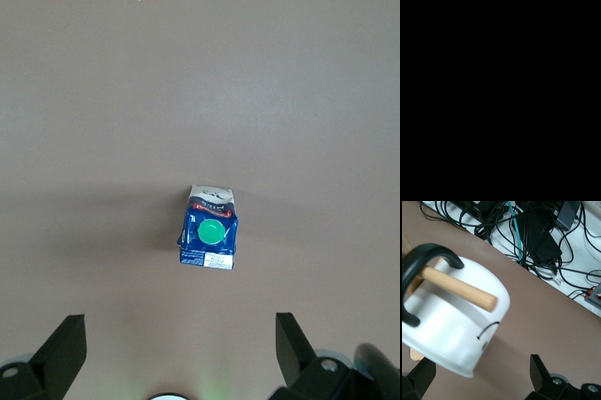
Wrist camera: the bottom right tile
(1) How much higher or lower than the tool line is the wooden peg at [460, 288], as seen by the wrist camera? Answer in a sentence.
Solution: The TCP, moving up or down in the tool frame to center on the wooden peg at [460, 288], needs to go 7.6 centimetres up.
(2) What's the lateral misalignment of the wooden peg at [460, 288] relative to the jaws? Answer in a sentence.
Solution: The horizontal offset in the image from the tool tip to the wooden peg at [460, 288] is 0.8 centimetres left.
